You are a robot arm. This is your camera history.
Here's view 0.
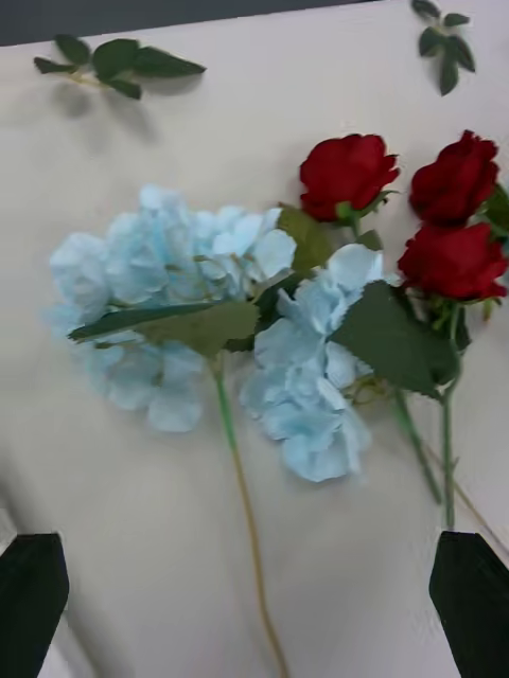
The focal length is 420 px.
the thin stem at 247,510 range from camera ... 28.3 centimeters.
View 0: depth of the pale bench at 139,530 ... 25.7 centimeters.
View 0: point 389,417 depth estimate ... 34.5 centimeters.
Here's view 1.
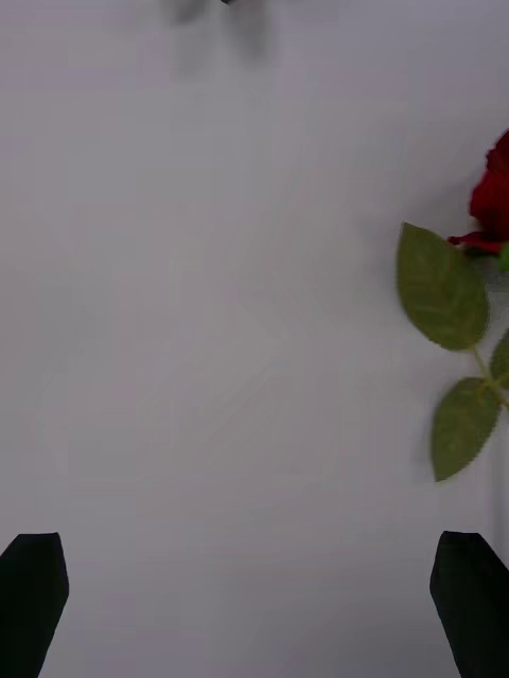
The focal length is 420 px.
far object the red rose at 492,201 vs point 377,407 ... Point 377,407.
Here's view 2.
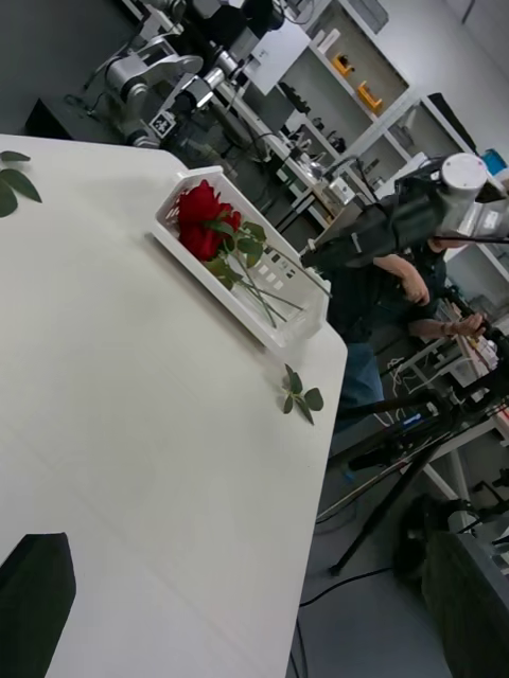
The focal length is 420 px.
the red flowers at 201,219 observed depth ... 74.3 centimeters.
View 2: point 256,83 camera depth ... 274.4 centimeters.
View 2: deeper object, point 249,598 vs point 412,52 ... Point 412,52.
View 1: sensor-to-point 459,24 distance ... 24.9 centimeters.
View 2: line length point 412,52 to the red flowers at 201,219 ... 570.0 centimeters.
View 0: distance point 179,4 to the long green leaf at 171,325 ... 37.6 centimeters.
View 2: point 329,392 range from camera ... 88.6 centimeters.
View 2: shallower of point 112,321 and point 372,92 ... Point 112,321.
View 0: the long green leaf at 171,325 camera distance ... 21.9 centimeters.
